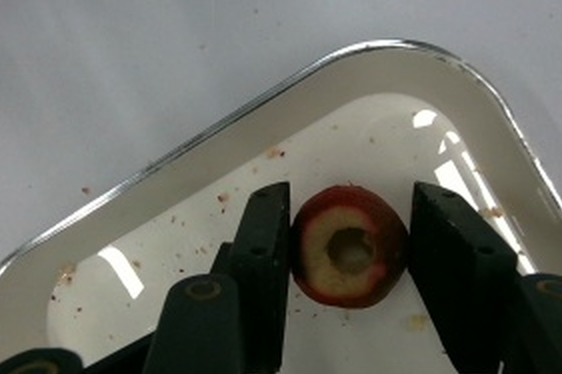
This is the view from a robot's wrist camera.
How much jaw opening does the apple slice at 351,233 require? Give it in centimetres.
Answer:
2.2
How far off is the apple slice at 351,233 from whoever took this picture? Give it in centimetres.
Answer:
8.3
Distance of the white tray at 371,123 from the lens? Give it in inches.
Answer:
4.5
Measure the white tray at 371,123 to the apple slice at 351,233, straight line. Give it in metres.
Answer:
0.042
